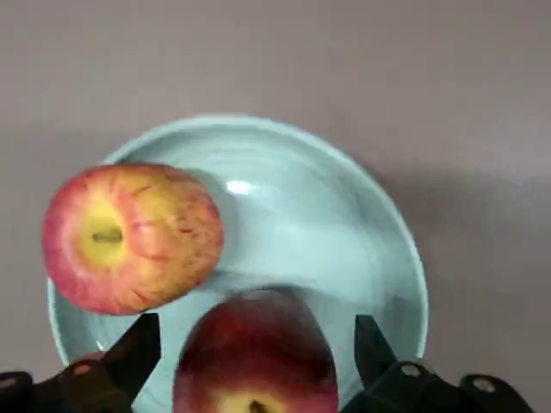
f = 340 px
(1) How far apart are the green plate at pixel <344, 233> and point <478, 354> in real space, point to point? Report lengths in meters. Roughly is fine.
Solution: Close to 0.10 meters.
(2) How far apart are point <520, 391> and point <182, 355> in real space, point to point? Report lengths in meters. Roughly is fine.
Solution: Close to 0.19 meters.
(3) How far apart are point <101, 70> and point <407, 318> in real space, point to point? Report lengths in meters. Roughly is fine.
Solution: Close to 0.22 meters.
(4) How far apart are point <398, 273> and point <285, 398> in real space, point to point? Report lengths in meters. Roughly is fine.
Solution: Close to 0.08 meters.
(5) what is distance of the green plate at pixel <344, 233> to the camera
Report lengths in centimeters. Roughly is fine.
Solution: 18 centimeters from the camera.
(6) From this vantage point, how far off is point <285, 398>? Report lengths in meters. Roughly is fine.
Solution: Roughly 0.13 meters.
